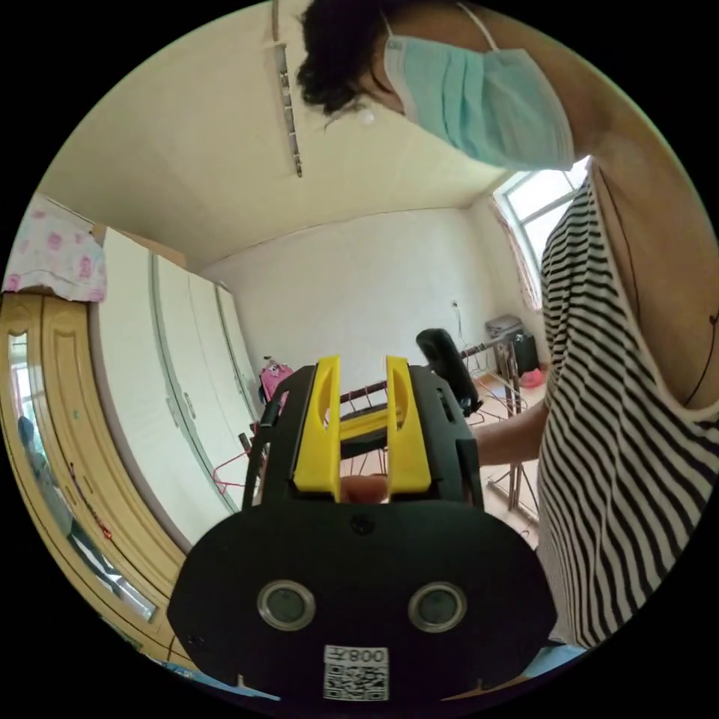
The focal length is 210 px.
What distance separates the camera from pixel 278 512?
49 mm

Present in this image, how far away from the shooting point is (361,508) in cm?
5.1

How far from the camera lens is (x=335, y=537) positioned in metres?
0.044

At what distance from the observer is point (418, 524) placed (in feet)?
0.153

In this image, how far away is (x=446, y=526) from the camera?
0.148 feet

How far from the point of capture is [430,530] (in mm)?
45
